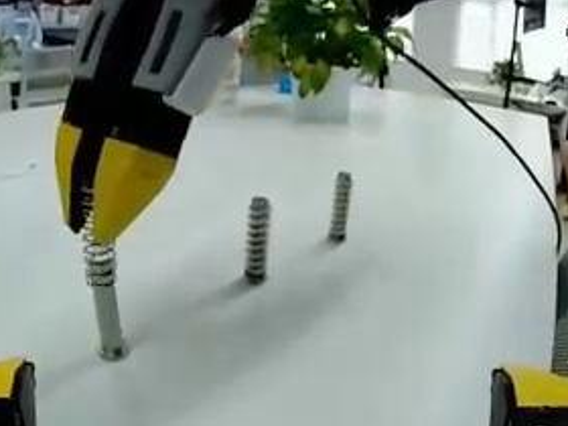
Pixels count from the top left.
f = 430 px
1. How far is point column 343, row 301 away from point column 1, row 126? Measure in inches. Tell me briefly.
Close to 33.1 inches.
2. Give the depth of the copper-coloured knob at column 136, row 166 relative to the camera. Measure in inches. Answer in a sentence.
This image doesn't seem to have a copper-coloured knob in it.
3. I need to know which is nearer the camera, the pin at column 110, row 323 or point column 514, row 218. Tell me briefly.
The pin at column 110, row 323 is closest.
4. Could you tell me how far apart point column 49, row 396 and point column 345, row 122 really are? Measure in inches. Tell me briefly.
They're about 35.3 inches apart.
